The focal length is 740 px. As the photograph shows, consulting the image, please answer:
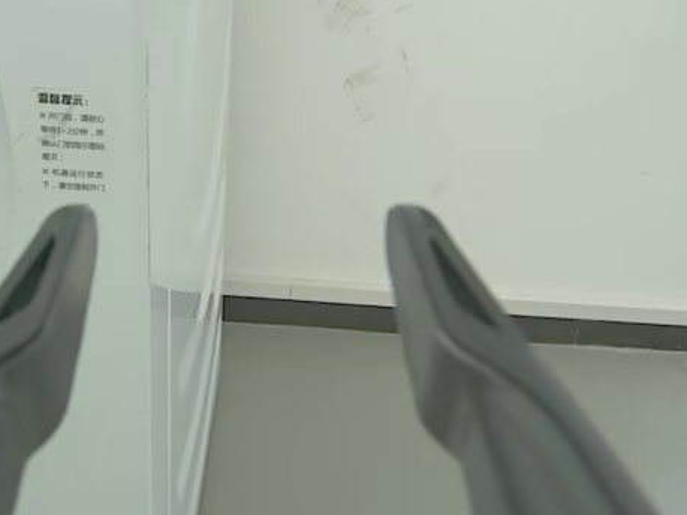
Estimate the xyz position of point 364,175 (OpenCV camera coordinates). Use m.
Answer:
(0.026, -0.109, 0.988)

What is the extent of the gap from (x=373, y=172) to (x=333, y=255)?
13.3 cm

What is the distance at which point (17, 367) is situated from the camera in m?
0.082

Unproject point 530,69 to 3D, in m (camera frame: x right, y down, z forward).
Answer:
(0.226, -0.231, 0.933)

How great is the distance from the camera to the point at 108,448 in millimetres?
409

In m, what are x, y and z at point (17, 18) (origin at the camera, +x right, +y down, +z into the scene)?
(-0.137, -0.101, 0.292)

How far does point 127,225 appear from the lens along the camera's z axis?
13.51 inches

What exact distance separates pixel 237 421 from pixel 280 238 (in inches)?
10.08

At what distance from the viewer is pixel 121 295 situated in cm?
36.1

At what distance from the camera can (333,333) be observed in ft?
3.570

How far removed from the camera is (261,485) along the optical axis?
2.722ft

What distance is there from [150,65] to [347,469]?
64.7 centimetres

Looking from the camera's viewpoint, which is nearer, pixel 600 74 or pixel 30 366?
pixel 30 366

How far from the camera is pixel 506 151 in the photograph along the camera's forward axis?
3.221ft

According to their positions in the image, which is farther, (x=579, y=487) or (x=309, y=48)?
(x=309, y=48)

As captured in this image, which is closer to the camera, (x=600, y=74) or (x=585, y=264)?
(x=600, y=74)

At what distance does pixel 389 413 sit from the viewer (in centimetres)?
95.7

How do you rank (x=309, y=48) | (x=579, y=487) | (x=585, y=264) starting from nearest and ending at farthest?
(x=579, y=487) → (x=309, y=48) → (x=585, y=264)

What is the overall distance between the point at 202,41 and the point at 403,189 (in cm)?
53.1

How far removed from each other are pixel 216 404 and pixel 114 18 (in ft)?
2.296

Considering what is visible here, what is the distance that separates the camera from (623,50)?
93.0 centimetres

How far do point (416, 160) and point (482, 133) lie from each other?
0.088 meters

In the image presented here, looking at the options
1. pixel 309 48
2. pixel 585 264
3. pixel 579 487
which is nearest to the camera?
pixel 579 487
